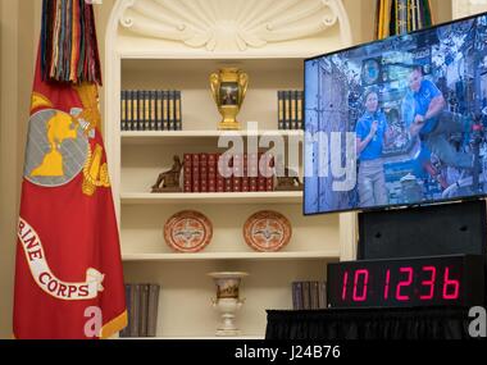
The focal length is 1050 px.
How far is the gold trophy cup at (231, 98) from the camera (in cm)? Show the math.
Opposite edges: (228, 66), (228, 130)
Actual size ~ 30.3 cm
Size in the image = 130 - 66 = 64 px
Depth = focal length * actual size / size in the image = 1050 * 30.3 / 64 = 497.1 cm
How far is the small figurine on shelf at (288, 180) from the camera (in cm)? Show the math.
Opposite edges: (274, 184), (302, 184)
Actual size ~ 13.4 cm
Size in the image = 302 - 274 = 28 px
Depth = focal length * actual size / size in the image = 1050 * 13.4 / 28 = 502.5 cm
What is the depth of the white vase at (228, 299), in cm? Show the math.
Opposite edges: (228, 271), (228, 335)
Actual size ~ 30.4 cm
Size in the image = 335 - 271 = 64 px
Depth = focal length * actual size / size in the image = 1050 * 30.4 / 64 = 498.8 cm
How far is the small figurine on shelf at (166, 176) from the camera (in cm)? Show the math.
Opposite edges: (174, 155), (174, 191)
Actual size ~ 17.2 cm
Size in the image = 191 - 155 = 36 px
Depth = focal length * actual size / size in the image = 1050 * 17.2 / 36 = 501.7 cm
